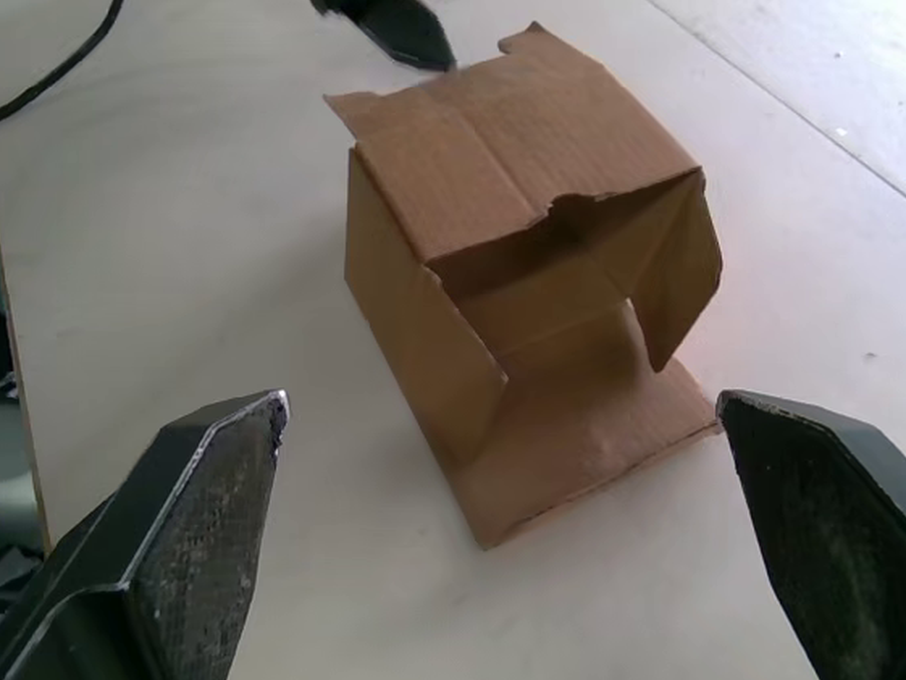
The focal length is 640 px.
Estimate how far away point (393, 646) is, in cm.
18.0
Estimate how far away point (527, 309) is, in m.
0.24
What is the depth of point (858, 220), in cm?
27.7
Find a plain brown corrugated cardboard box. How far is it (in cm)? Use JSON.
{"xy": [532, 270], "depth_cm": 24.8}
